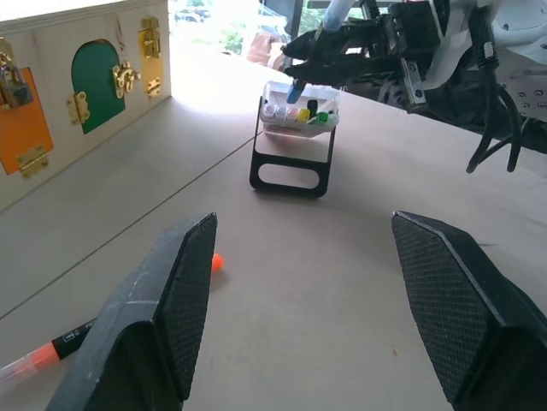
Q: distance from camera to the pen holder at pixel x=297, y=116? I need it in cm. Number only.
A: 33
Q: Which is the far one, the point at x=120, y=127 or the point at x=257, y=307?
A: point at x=120, y=127
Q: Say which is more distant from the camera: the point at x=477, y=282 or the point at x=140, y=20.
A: point at x=140, y=20
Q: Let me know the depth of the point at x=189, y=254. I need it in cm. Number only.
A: 7
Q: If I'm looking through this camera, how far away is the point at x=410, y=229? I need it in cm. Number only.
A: 9
